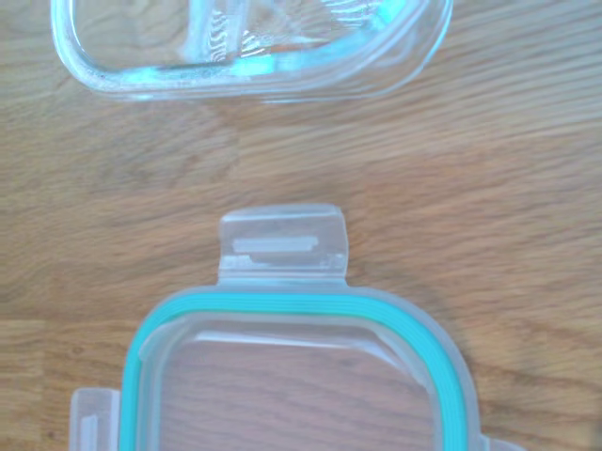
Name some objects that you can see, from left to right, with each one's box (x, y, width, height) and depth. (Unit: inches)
clear glass food container: [52, 0, 400, 101], 8.2 in
clear plastic container lid: [70, 205, 452, 246], 7.5 in

